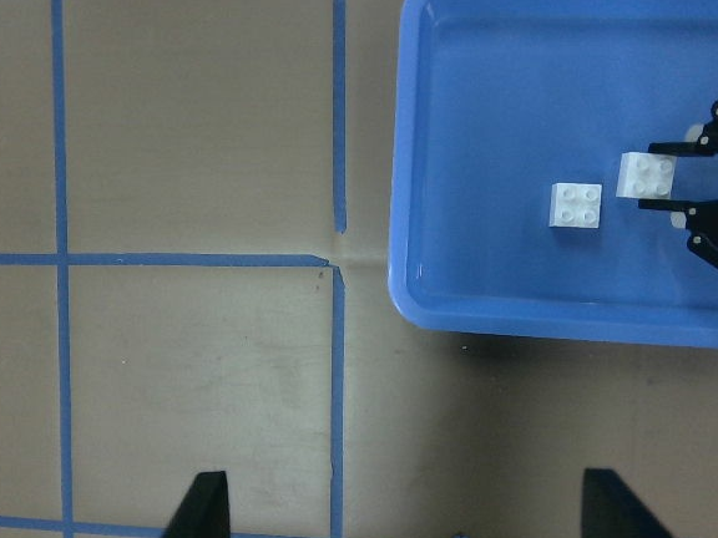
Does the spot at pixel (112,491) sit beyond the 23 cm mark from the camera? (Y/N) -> Y
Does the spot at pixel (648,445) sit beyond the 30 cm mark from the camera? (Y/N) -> Y
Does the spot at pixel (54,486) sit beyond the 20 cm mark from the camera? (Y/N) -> Y
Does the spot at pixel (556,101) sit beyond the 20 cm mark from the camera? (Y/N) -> Y
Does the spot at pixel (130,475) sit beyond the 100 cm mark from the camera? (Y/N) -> N
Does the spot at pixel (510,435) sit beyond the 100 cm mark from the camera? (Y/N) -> N
